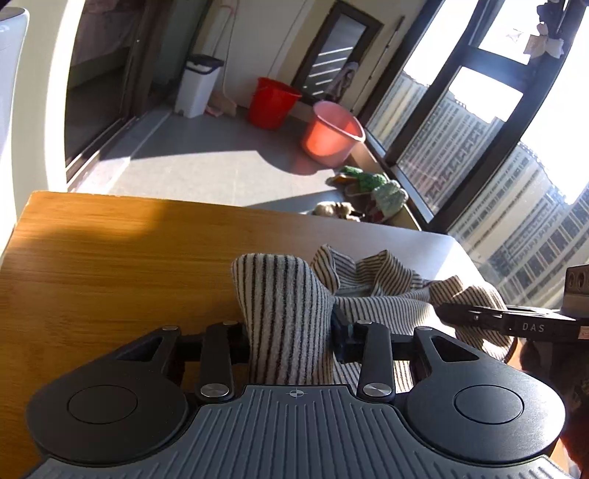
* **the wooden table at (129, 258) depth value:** 165 mm
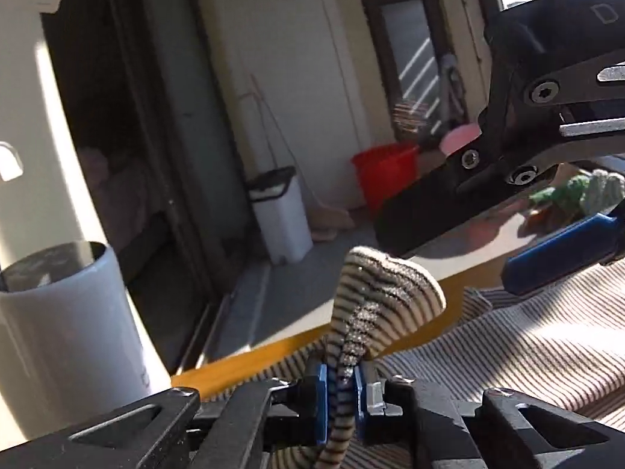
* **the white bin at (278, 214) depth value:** 1981 mm
